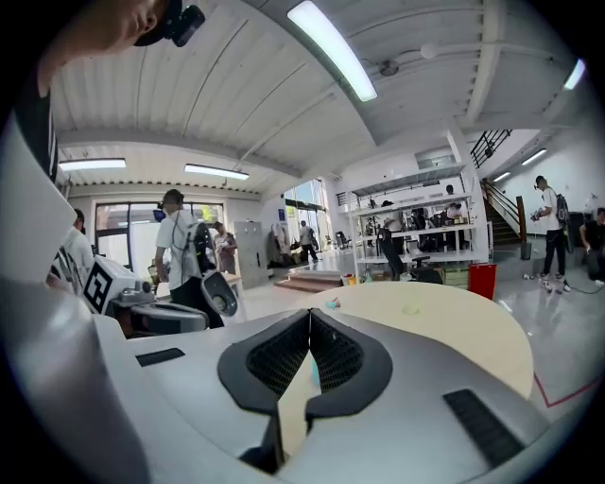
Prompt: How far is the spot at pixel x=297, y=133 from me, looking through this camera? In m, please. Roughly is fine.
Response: 2.0 m.

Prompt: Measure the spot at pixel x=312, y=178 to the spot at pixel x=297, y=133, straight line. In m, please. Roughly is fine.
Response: That's roughly 1.4 m.

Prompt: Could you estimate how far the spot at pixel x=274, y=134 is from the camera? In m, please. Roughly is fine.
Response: About 2.0 m.

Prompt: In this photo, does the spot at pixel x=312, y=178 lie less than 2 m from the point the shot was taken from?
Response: No.

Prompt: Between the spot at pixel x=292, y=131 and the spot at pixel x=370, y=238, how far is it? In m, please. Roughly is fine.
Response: Best guess: 2.2 m.

